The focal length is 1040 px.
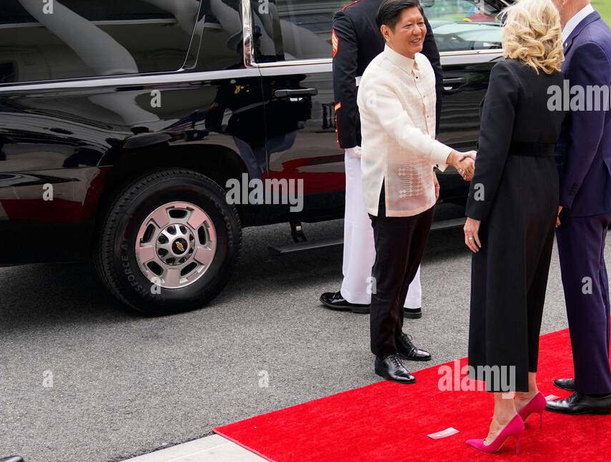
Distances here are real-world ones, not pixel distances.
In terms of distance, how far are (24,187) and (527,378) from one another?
10.2 ft

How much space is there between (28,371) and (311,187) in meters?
2.26

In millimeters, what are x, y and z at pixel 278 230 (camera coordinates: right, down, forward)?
(-233, -6, 8920)

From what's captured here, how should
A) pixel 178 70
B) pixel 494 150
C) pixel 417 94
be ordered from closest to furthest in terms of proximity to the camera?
1. pixel 494 150
2. pixel 417 94
3. pixel 178 70

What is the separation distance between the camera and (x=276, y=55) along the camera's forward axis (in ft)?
22.4

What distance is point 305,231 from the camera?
879cm

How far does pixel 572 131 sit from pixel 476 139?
289 cm

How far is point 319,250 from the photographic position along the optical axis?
27.6 ft

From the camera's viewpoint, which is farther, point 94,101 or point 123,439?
point 94,101

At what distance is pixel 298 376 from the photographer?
222 inches

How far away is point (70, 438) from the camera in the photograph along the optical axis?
489 centimetres

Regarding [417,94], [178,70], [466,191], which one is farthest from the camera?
[466,191]

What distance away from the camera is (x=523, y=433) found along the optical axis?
192 inches

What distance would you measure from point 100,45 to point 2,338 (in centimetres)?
192

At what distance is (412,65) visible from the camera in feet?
17.5

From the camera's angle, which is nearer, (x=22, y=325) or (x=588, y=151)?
(x=588, y=151)

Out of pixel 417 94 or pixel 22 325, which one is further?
pixel 22 325

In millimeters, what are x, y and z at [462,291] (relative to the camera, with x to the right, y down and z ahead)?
(1075, 414, 7144)

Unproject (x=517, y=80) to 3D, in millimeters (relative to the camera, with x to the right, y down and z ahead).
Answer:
(886, -630, 4356)

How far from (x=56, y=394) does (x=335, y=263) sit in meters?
3.05

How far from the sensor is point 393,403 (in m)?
5.25

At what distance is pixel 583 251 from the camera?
4911mm

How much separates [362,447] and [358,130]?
2184 mm
